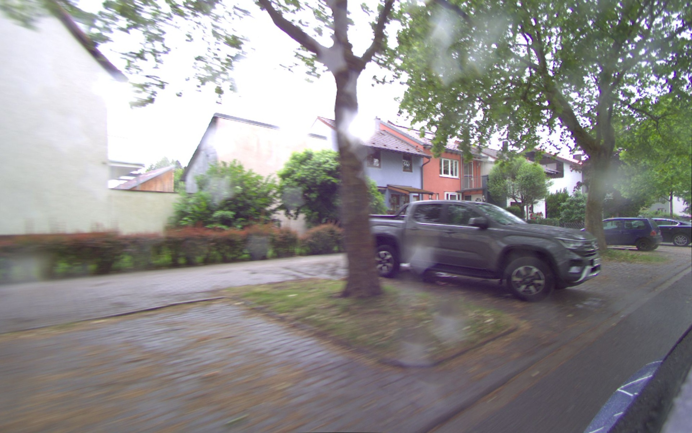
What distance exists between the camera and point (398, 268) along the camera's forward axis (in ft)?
27.7

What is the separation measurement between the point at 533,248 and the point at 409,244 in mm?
2541

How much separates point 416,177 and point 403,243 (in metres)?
19.2

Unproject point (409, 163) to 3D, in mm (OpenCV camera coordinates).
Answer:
(5390, -3726, 28184)

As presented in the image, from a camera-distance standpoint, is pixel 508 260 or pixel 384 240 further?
pixel 384 240

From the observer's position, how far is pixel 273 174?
19668 mm

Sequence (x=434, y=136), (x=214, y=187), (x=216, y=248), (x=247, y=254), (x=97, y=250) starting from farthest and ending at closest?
1. (x=214, y=187)
2. (x=434, y=136)
3. (x=247, y=254)
4. (x=216, y=248)
5. (x=97, y=250)

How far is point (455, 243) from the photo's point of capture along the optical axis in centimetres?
736

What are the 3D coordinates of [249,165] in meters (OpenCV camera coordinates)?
(-4.78, -2.37, 18.64)

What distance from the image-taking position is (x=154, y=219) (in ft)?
50.3

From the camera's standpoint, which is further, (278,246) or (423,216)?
(278,246)

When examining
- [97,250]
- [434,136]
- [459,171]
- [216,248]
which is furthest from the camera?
[459,171]

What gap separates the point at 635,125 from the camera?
16.6 metres

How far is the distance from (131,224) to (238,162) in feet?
18.5

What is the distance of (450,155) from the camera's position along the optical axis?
29.4 metres

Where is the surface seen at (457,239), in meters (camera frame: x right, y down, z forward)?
(2.39, 0.53, 7.35)

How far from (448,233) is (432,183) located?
21.1 m

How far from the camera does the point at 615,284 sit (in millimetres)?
7777

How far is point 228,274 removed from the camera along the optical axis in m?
8.50

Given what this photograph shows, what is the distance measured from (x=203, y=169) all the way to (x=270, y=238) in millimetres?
9306

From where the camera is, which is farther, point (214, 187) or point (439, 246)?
point (214, 187)

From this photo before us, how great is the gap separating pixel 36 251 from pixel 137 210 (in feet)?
23.9

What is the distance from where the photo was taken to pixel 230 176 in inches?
608
